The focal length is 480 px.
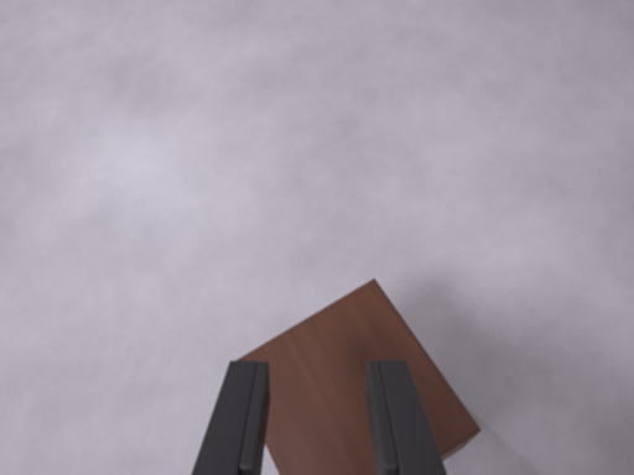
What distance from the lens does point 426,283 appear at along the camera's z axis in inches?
8.11

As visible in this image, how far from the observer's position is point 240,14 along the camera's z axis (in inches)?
12.49

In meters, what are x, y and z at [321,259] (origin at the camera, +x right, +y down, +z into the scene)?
(0.002, 0.010, 0.220)

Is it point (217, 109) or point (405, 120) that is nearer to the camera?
point (405, 120)

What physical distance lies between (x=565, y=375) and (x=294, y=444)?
0.11 meters

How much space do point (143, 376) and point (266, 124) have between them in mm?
145

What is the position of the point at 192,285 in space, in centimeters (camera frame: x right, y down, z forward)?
(-5.8, 2.2, 22.5)

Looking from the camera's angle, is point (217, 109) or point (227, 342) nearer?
point (227, 342)

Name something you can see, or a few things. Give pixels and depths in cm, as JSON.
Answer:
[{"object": "cube", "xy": [334, 386], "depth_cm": 13.9}]

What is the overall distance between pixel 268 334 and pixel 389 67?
16.5 cm

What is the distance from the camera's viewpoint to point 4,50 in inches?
13.46

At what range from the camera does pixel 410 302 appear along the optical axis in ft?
0.67

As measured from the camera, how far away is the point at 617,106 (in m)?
0.23

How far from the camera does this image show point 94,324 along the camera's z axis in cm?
22.3

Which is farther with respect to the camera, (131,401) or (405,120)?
(405,120)

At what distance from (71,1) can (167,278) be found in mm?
261

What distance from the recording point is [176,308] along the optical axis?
0.22 m

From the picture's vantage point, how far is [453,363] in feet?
0.62
